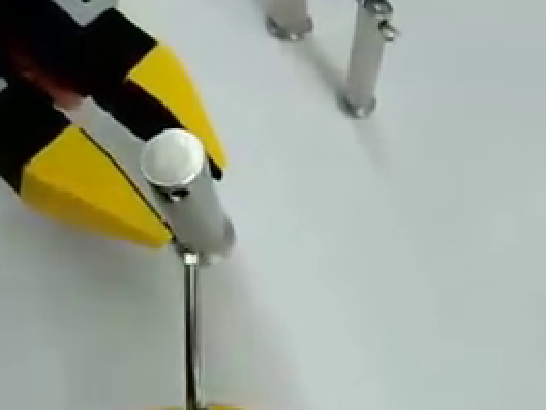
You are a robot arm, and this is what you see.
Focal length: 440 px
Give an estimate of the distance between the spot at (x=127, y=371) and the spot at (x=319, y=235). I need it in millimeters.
about 94 mm
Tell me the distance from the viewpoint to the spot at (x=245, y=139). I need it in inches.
about 8 in
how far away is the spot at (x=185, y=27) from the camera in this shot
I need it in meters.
about 0.23 m
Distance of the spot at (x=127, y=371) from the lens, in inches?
about 6 in
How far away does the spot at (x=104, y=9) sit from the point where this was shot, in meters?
about 0.13 m
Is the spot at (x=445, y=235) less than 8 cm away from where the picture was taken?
no
